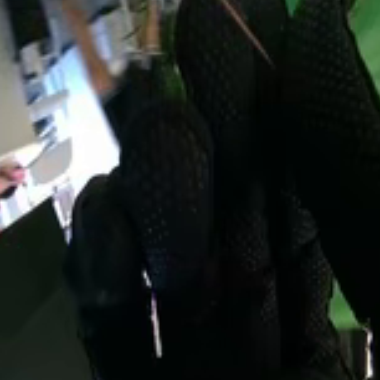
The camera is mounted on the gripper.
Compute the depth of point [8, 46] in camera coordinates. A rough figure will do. Approx. 194cm
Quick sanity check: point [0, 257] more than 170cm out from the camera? No
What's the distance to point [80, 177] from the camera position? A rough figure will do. Approx. 334cm
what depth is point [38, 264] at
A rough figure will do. Approx. 84cm
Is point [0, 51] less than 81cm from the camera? No
